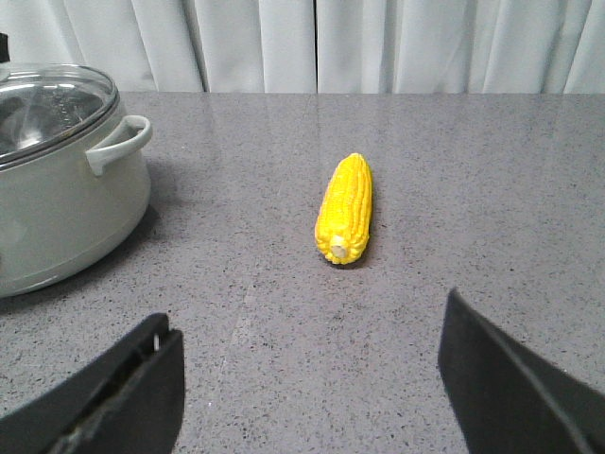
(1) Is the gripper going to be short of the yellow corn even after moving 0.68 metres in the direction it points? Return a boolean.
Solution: False
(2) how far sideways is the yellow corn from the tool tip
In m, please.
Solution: 0.03 metres right.
